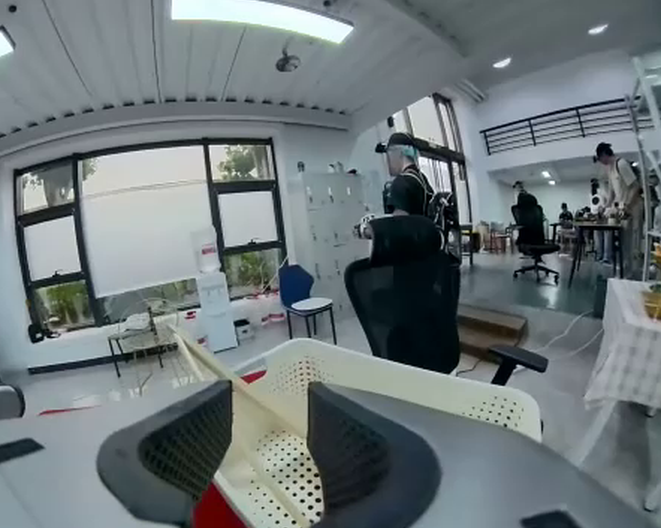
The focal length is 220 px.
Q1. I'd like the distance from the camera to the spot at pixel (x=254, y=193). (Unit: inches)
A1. ~116.1 inches

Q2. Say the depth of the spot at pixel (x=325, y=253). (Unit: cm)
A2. ~271.4 centimeters

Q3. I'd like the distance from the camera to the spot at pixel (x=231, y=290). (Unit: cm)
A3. ~289.8 centimeters

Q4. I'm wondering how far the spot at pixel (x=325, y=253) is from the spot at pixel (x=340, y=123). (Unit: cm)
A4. ~210.5 centimeters

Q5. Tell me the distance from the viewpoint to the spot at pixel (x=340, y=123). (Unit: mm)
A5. ~3240 millimeters

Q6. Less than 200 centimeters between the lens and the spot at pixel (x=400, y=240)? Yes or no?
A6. Yes

